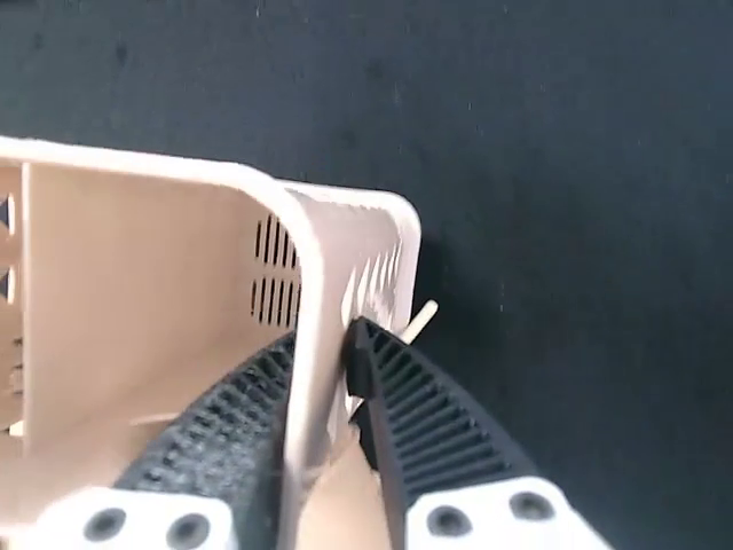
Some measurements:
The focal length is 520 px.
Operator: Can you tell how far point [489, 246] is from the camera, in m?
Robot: approx. 0.237m
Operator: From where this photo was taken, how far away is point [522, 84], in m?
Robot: approx. 0.250m
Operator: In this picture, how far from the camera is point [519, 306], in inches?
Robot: approx. 9.0in
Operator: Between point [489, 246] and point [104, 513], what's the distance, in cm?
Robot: approx. 19.3cm
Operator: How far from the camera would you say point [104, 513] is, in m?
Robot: approx. 0.076m
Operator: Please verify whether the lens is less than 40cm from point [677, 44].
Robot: yep
